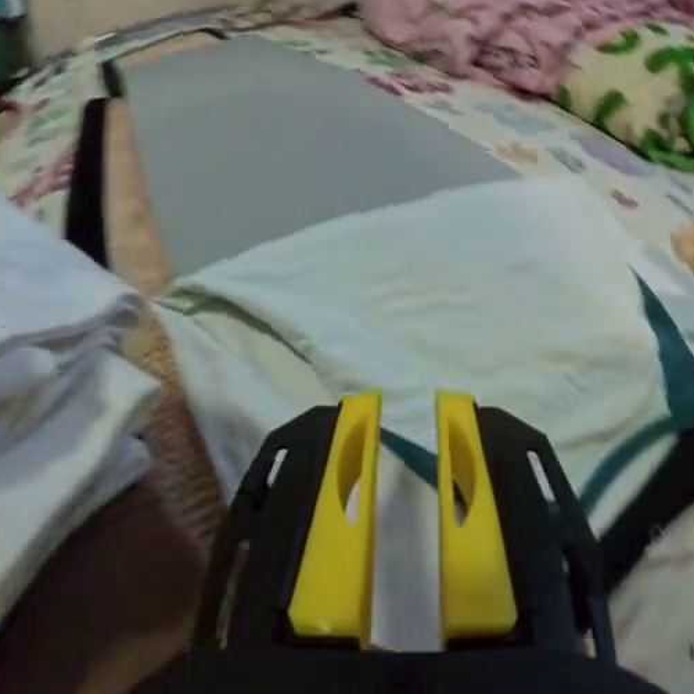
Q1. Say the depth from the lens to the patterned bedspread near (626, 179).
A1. 66.6 cm

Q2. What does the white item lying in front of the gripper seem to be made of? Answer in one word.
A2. Fabric

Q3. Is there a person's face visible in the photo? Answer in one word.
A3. No

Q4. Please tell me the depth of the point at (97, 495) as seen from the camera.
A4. 16.7 cm

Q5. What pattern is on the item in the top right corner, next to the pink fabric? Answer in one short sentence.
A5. It has green, leaf-like shapes on a pale yellowish background.

